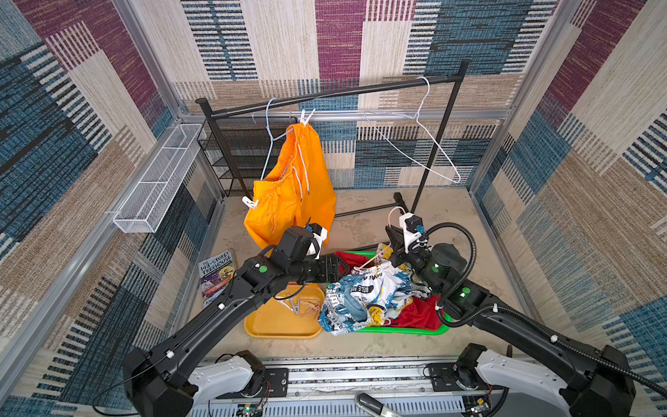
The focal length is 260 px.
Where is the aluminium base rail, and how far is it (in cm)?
(409, 388), 74.2 cm
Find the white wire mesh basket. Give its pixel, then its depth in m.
(145, 207), 0.721 m
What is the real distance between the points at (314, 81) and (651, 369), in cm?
112.2
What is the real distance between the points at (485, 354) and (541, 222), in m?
0.484
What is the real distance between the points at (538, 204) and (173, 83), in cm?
126.6
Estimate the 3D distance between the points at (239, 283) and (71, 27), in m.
0.668
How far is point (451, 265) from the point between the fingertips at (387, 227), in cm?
22.7
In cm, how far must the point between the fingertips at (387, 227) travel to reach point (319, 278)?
23.3
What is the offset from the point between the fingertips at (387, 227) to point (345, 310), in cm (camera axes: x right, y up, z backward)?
-11.4, -22.3, 1.2
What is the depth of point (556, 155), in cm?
78.2
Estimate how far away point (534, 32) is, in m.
0.782
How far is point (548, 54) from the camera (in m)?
0.797
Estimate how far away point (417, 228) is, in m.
0.583
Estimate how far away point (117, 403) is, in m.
0.677
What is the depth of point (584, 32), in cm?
69.1
